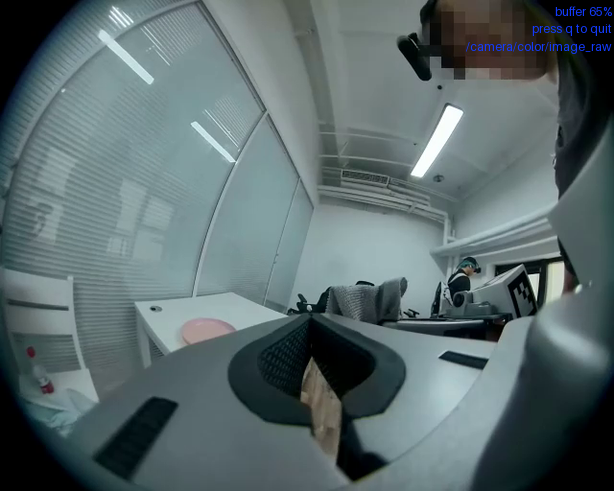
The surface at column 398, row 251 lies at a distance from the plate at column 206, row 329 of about 3.16 m.
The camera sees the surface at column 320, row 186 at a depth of 2.86 m.
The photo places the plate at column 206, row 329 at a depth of 0.53 m.
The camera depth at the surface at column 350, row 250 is 2.81 m.
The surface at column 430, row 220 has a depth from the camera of 2.68 m.
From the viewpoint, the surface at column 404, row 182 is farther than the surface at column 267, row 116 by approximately 1.39 m.
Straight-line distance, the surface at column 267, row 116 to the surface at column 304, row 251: 2.31 m.
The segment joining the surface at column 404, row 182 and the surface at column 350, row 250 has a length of 1.74 m.
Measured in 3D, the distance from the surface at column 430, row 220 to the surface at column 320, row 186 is 2.58 m.
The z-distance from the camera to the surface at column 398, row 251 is 2.67 m.
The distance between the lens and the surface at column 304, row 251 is 2.93 m.
